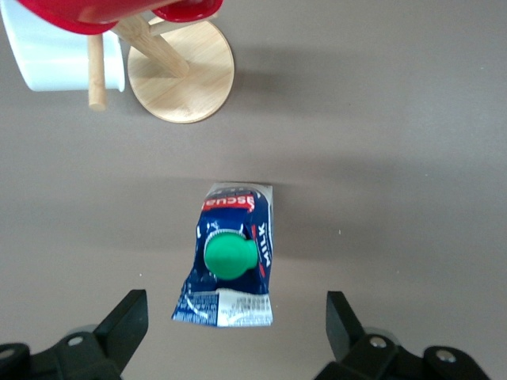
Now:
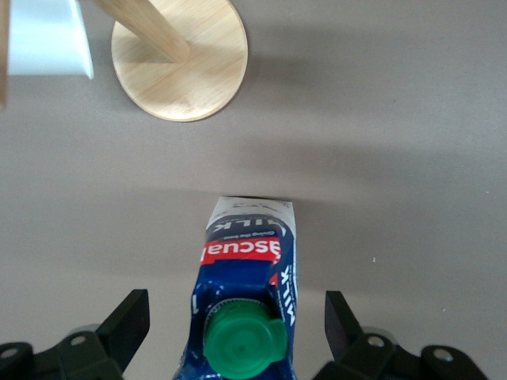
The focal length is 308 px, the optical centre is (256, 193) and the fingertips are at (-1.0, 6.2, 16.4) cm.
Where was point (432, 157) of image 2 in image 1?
[380, 148]
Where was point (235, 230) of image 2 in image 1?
[225, 194]
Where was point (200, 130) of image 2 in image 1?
[198, 129]
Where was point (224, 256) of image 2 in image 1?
[217, 205]
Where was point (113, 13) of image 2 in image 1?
[140, 48]
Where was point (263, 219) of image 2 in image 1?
[245, 190]
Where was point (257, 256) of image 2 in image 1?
[238, 205]
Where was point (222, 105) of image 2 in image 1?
[214, 110]
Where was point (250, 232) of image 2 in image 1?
[235, 193]
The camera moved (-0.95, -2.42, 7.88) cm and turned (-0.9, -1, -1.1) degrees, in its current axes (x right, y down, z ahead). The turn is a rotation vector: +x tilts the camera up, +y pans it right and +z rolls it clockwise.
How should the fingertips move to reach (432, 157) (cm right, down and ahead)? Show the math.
Same point in image 1: (380, 148)
Lens distortion: small
With the camera's turn undone = (380, 148) rotated by (0.9, 1, 1.1) degrees = (387, 145)
Shift in x = 387 − 432 = -45 px
Pixels from centre = 387 − 256 = 131 px
Depth = (focal length × move right − pixels from centre × move ahead) ÷ shift = (308 × (-0.95) − 131 × 7.88) ÷ (-45) = (-292.6 − 1032.28) ÷ (-45) = -1324.88 ÷ (-45) = 29.4 cm
Right of the camera ≈ 17.0 cm
Down from the camera ≈ -3.5 cm
Offset = (right, down, depth) − fingertips = (17.0, -3.5, 29.4) − (-1.0, 6.2, 16.4) = (18.0, -9.7, 13.0) cm
Between the fingers? no
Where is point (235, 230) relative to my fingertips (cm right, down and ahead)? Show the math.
Same point in image 1: (225, 194)
Lens distortion: small
With the camera's turn undone = (225, 194) rotated by (0.9, 1, 1.1) degrees = (230, 189)
Shift in y = 189 − 230 = -41 px
Pixels from centre = 189 − 193 = -4 px
Depth = (focal length × move down − pixels from centre × move ahead) ÷ shift = (308 × (-2.42) − (-4) × 7.88) ÷ (-41) = (-745.36 − (-31.52)) ÷ (-41) = -713.84 ÷ (-41) = 17.4 cm
Right of the camera = (x − centre x) × depth ÷ focal length = (235 − 256) × 17.4 ÷ 308 = -1.2 cm
Down from the camera = (y − centre y) × depth ÷ focal length = (230 − 193) × 17.4 ÷ 308 = 2.1 cm
Offset = (right, down, depth) − fingertips = (-1.2, 2.1, 17.4) − (-1.0, 6.2, 16.4) = (-0.2, -4.1, 1.0) cm
Between the fingers? no
